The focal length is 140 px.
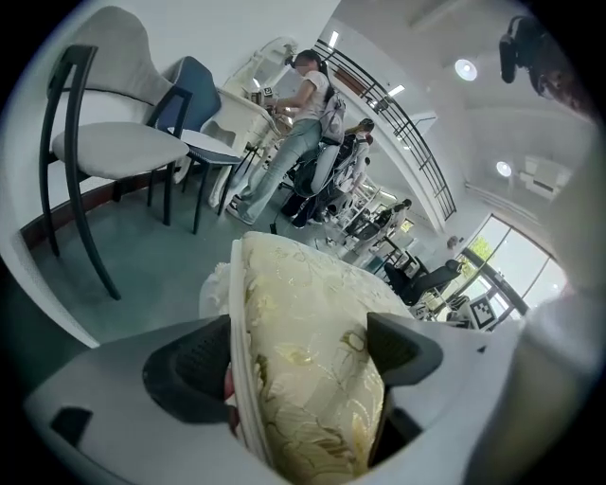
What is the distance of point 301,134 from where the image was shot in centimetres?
85.6

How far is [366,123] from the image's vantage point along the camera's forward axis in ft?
4.134

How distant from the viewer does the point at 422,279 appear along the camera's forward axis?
1.223m

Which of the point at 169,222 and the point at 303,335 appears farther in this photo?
the point at 169,222

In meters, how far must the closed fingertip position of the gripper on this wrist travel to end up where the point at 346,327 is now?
0.031

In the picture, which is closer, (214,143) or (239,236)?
(214,143)

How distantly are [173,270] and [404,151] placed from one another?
487.4cm

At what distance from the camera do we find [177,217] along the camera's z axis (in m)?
0.703

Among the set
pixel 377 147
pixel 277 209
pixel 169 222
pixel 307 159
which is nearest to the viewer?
pixel 169 222

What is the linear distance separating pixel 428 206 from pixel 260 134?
5287mm

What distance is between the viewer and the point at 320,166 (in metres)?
1.035

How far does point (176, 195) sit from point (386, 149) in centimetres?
436.7

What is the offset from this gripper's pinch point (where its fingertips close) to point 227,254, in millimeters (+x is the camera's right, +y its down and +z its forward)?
(-444, 1, 683)

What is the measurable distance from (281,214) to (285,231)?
0.403m

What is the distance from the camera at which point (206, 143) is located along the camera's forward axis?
1.899 ft

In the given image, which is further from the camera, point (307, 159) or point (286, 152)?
point (307, 159)

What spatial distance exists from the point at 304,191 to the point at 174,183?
1.125 meters

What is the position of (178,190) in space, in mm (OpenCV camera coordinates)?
(-934, -415, 851)

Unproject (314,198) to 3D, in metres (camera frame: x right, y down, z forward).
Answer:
(0.169, -0.577, 1.702)

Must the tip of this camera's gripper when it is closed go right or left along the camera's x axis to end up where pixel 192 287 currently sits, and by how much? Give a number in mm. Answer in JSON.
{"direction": "left", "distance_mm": 482}

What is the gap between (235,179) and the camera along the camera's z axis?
5.597 feet

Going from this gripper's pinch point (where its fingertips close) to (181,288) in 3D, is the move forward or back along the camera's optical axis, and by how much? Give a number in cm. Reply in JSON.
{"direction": "forward", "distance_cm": 37.5}

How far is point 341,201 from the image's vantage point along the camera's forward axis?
2.210 meters

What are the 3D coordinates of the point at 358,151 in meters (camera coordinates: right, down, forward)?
(0.626, -1.031, 1.333)

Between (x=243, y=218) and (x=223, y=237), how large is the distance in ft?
0.980

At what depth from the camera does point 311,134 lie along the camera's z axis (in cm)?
86.6

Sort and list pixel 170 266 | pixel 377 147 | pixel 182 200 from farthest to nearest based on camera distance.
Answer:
pixel 377 147 → pixel 182 200 → pixel 170 266
